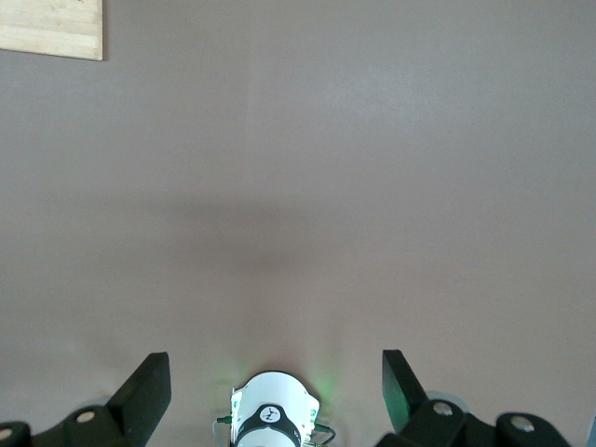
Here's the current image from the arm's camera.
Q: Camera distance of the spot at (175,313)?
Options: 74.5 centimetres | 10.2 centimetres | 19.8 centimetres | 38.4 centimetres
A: 74.5 centimetres
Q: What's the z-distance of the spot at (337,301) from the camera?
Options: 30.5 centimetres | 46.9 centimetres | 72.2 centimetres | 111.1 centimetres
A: 72.2 centimetres
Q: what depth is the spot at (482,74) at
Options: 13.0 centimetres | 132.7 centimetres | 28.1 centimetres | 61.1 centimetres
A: 61.1 centimetres
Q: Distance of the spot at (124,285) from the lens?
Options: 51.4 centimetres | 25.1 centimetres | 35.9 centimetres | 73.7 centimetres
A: 73.7 centimetres
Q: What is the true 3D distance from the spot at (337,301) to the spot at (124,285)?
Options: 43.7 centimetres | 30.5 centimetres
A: 43.7 centimetres
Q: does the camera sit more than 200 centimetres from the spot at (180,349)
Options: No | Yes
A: No
